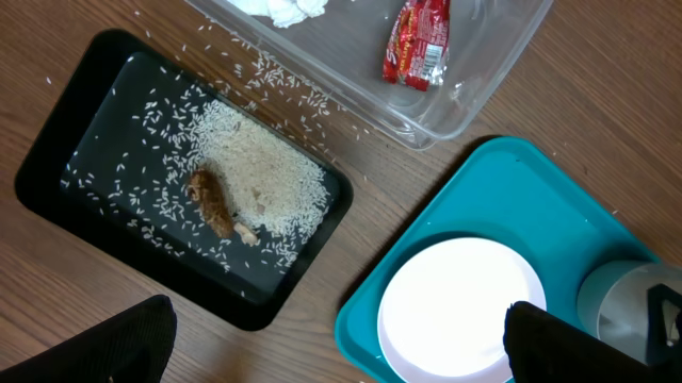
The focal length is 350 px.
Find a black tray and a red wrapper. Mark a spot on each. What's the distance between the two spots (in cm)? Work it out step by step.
Black tray: pixel (91, 128), depth ≈ 33.9 cm
Red wrapper: pixel (418, 43), depth ≈ 32.1 cm
Gap across the image ≈ 32.8 cm
Depth gap = 33.9 - 32.1 = 1.8 cm
Distance = √(gap across the image² + depth gap²) = √(32.8² + 1.8²) = 32.8 cm
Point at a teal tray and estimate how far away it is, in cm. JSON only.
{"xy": [509, 201], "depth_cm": 37.8}
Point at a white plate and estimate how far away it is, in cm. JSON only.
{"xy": [453, 290], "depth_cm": 38.7}
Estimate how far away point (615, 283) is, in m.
0.357
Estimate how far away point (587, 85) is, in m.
0.366
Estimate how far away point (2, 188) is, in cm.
34.3
